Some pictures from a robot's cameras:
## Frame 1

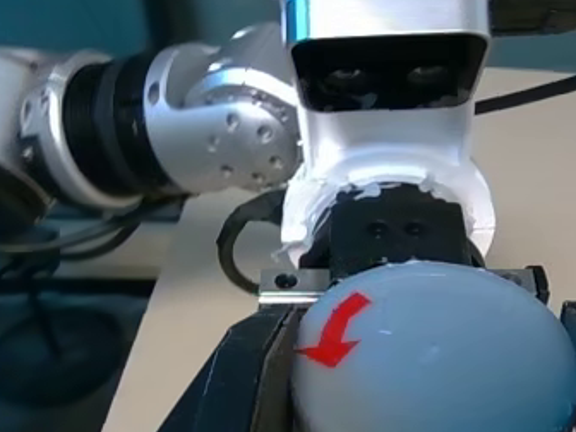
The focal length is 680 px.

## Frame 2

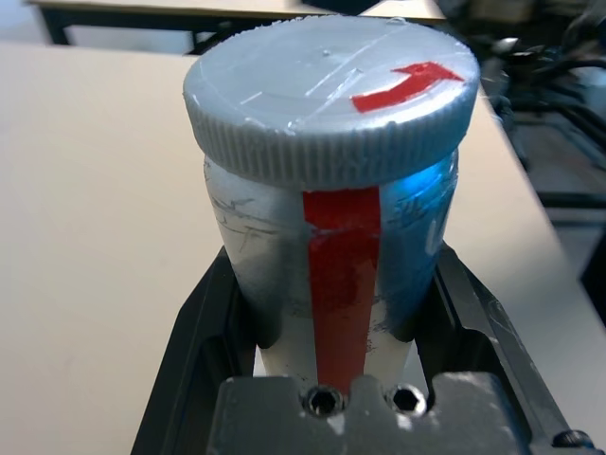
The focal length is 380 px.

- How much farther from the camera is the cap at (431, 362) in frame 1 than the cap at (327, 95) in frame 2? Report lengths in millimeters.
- 52 mm
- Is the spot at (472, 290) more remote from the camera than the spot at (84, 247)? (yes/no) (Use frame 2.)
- no
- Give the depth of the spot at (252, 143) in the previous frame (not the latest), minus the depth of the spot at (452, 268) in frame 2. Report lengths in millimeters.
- 172 mm
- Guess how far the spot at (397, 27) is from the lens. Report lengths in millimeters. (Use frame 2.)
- about 77 mm
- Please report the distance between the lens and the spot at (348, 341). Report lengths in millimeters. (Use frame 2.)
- about 87 mm
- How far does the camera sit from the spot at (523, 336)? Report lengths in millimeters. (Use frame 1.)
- about 115 mm
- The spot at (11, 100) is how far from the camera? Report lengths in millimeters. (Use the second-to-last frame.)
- about 311 mm
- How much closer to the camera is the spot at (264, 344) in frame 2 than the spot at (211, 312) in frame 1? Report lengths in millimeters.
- 313 mm
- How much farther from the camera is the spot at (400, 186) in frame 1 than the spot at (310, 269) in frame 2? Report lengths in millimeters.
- 131 mm
